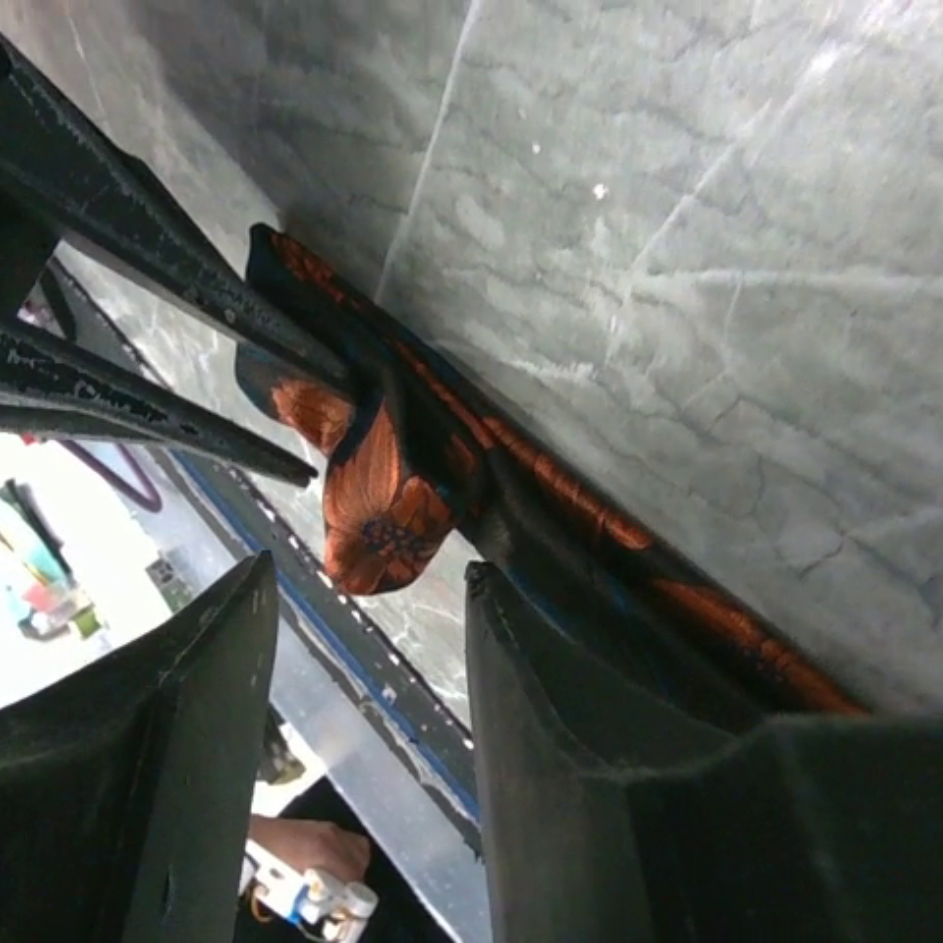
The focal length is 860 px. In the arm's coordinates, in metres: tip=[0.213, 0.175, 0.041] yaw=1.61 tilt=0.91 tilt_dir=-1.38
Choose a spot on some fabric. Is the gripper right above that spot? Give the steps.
Fabric: at (439, 470)
Where the gripper would land: (373, 570)
Offset right in the image ≈ -0.002 m
Offset up in the image ≈ 0.013 m
Image right, in the arm's axes = (cos(yaw), sin(yaw)) = (cos(1.61), sin(1.61)) = (-0.039, 0.999)
Image up, in the arm's axes = (-sin(yaw), cos(yaw)) = (-0.999, -0.039)
Move = offset right × image right + offset up × image up = -0.002 × (-0.039, 0.999) + 0.013 × (-0.999, -0.039) = (-0.013, -0.003) m
Target = tip + move = (0.213, 0.175) + (-0.013, -0.003) = (0.200, 0.172) m
Distance to move = √((-0.013)² + (-0.003)²) = 0.013 m
Lined up (within 0.02 m)? 0.013 < 0.02, so yes
